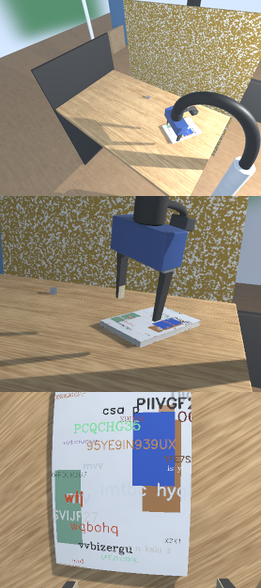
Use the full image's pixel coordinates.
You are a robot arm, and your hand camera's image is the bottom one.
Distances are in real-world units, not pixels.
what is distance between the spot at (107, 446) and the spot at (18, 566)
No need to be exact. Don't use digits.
seven inches
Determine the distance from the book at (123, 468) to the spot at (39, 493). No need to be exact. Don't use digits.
four inches
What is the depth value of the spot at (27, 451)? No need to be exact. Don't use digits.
ten inches
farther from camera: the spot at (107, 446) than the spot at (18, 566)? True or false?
false
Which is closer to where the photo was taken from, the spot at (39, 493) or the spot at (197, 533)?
the spot at (197, 533)
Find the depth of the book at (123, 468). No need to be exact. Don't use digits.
eight inches
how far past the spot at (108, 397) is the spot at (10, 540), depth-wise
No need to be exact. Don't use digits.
two inches
